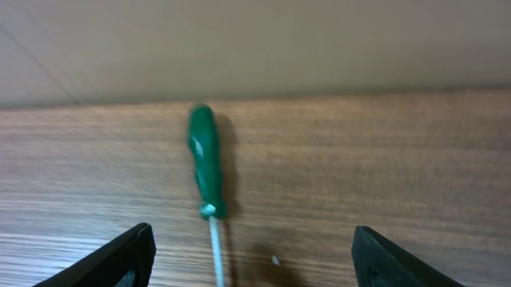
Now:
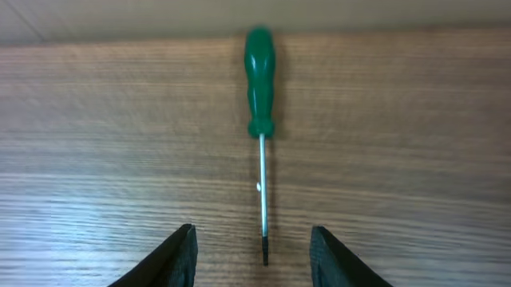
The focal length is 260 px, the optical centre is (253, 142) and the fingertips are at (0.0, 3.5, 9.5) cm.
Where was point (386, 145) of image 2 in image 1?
[415, 215]
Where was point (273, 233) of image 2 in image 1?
out of view
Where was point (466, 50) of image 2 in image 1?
[495, 112]
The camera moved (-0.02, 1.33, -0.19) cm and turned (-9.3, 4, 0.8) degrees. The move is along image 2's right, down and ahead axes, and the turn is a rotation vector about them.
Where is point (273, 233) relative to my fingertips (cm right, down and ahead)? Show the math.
Match in image 1: out of view, so can't triangulate
Estimated depth ≈ 13.1 cm
Right of the camera = (x − centre x) × depth ÷ focal length = (273 − 253) × 13.1 ÷ 260 = 1.0 cm
Down from the camera = (y − centre y) × depth ÷ focal length = (233 − 142) × 13.1 ÷ 260 = 4.6 cm
From the fingertips = (right, down, depth) − fingertips = (1.0, 4.6, 13.1) − (0.0, 3.5, 9.5) = (1.0, 1.1, 3.6) cm
Between the fingers? no
